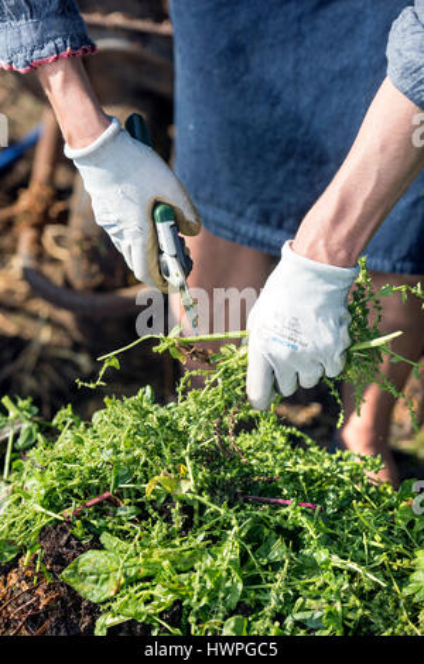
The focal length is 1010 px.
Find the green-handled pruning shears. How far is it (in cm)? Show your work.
Location: (168, 235)
Endpoints: (134, 113), (197, 334)
Apparent size = sqrt((197 - 134)**2 + (334 - 113)**2) = 230 px
Physical size ~ 20.2 cm
Distance from the camera = focal length * physical size / apparent size = 1010 * 20.2 / 230 = 88.7 cm
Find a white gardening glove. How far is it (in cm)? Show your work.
Location: (132, 197)
Endpoints: (103, 132), (166, 290)
Apparent size = sqrt((166 - 103)**2 + (290 - 132)**2) = 170 px
Physical size ~ 15.4 cm
Distance from the camera = focal length * physical size / apparent size = 1010 * 15.4 / 170 = 91.5 cm
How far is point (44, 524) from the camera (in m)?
0.787
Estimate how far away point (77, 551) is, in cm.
77.9
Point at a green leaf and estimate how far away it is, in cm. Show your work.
Location: (102, 574)
Endpoints: (61, 578), (154, 568)
Apparent size = sqrt((154 - 61)**2 + (578 - 568)**2) = 94 px
Physical size ~ 7.0 cm
Distance from the camera = focal length * physical size / apparent size = 1010 * 7.0 / 94 = 75.2 cm
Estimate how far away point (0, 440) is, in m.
0.890
